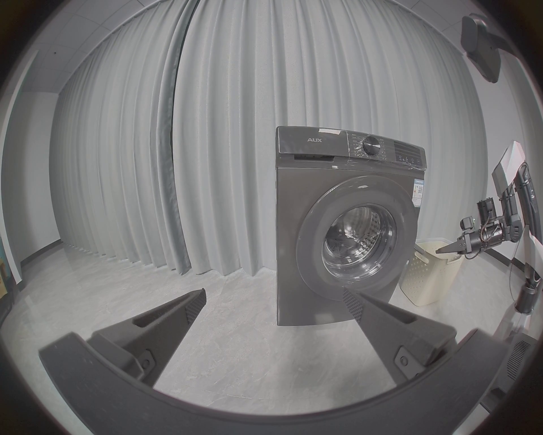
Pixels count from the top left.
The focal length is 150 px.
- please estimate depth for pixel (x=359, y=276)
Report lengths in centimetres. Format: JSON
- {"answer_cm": 51.9}
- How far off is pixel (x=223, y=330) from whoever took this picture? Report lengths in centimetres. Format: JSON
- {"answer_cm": 59.6}
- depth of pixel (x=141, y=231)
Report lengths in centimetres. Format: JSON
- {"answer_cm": 96.3}
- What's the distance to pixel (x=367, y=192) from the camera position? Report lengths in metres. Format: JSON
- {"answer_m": 0.428}
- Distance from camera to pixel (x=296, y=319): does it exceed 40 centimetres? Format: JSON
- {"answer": true}
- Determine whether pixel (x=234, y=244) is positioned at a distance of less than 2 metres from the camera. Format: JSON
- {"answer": true}
